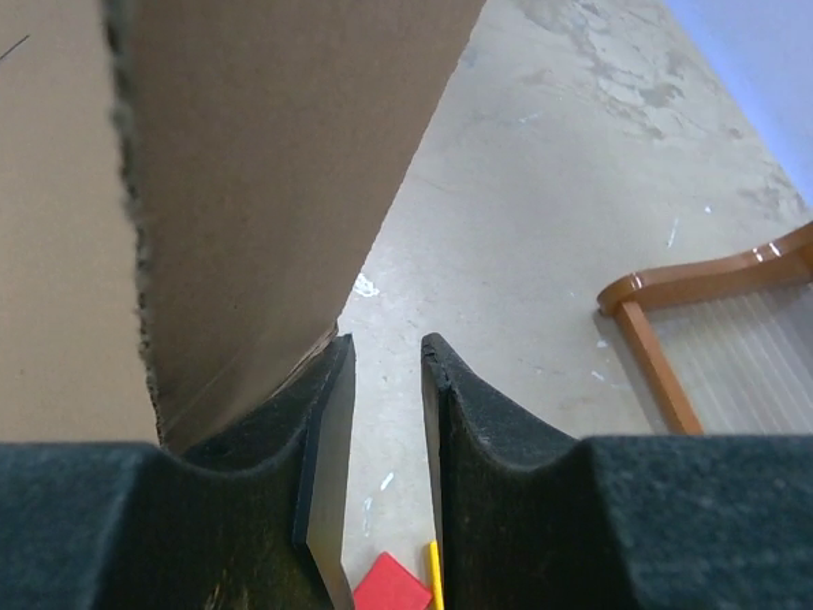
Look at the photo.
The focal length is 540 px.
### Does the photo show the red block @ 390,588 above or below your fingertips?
Below.

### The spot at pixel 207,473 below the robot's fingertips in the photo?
Yes.

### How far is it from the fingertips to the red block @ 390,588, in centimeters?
13.9 cm.

